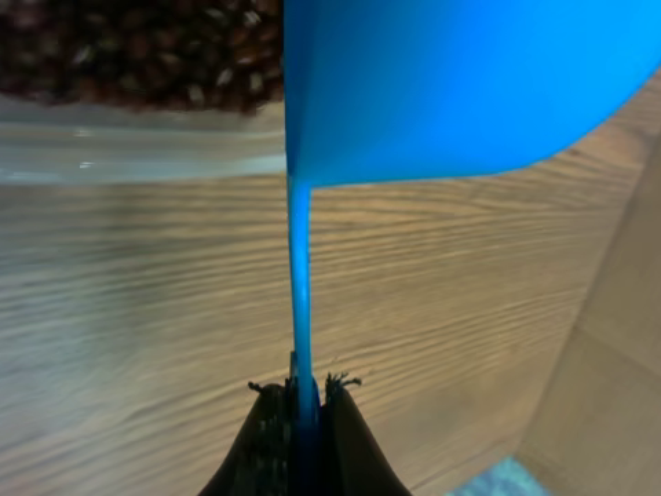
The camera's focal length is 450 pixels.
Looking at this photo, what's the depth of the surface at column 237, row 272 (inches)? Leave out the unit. 8.8
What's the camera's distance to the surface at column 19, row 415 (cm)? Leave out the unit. 18.9
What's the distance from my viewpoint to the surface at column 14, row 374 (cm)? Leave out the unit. 18.0
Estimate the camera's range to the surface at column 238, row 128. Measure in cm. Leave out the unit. 14.3
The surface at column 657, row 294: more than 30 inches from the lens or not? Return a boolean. False
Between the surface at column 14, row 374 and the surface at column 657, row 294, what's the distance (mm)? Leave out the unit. 533
